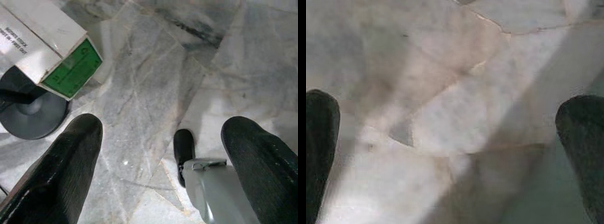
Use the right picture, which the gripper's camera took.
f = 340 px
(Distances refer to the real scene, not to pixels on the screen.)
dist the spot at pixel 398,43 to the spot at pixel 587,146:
25.5 inches.
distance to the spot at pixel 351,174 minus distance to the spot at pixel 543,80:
-5.5 inches.
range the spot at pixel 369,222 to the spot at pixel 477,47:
16.9 inches.
